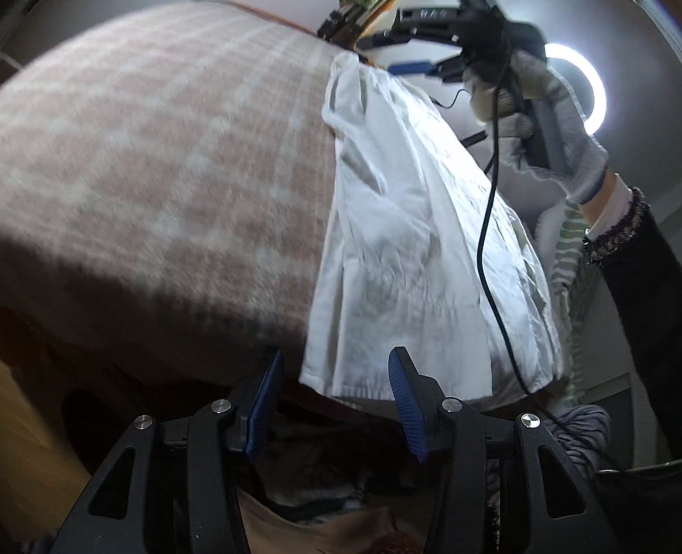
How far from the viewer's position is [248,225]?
116 mm

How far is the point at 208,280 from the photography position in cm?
9.2

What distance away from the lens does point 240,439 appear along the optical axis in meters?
0.06

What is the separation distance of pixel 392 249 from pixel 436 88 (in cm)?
62.2

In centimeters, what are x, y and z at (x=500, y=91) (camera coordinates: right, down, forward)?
(11.8, -13.6, 13.9)

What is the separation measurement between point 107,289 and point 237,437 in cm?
6.6

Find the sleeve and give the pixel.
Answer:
(653, 299)

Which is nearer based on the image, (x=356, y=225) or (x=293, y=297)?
(x=293, y=297)

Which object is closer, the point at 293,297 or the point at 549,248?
the point at 293,297

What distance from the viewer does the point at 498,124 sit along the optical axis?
152 millimetres

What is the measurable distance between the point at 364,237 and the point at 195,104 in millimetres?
135

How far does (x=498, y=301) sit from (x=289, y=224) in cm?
21.3

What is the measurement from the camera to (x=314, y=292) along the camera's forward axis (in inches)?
4.74

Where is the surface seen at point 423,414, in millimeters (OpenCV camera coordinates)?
(24, 40, 70)

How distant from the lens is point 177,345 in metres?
0.09

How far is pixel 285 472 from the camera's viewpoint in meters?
0.30

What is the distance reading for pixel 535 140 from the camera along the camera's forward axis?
13.8 centimetres

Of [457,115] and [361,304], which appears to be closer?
[361,304]
